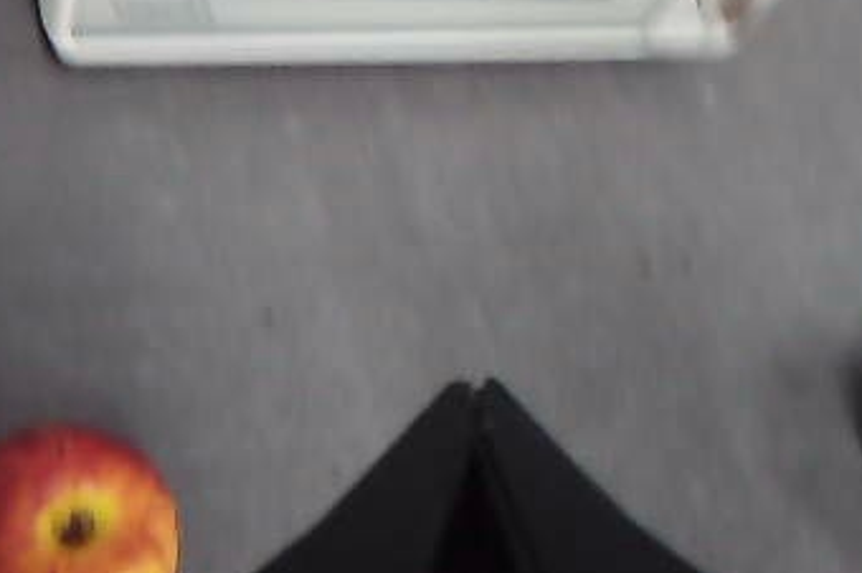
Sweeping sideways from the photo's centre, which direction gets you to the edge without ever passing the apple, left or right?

right

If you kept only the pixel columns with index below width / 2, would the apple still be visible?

yes

